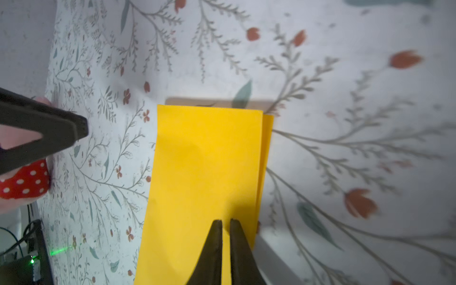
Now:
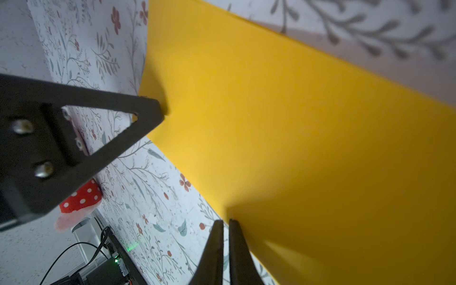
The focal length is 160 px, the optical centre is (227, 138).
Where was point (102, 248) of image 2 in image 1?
[22, 243]
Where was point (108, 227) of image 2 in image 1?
[39, 221]
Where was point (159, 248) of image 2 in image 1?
[86, 270]
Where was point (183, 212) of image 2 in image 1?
[120, 254]
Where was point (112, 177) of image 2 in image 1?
[68, 183]
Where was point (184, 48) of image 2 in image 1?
[159, 162]
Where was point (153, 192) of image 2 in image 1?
[101, 223]
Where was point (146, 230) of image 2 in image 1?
[80, 247]
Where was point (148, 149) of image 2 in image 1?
[112, 191]
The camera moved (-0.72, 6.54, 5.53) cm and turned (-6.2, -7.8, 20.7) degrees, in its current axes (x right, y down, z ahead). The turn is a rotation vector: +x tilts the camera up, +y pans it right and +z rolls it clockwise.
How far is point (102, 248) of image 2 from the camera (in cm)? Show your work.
In image 1: (22, 243)
Lens distortion: small, but non-square pixels can throw off triangulation
Estimated depth ≈ 39.2 cm
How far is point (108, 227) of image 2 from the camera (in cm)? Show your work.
In image 1: (39, 221)
Lens distortion: small, but non-square pixels can throw off triangulation
Estimated depth ≈ 38.8 cm
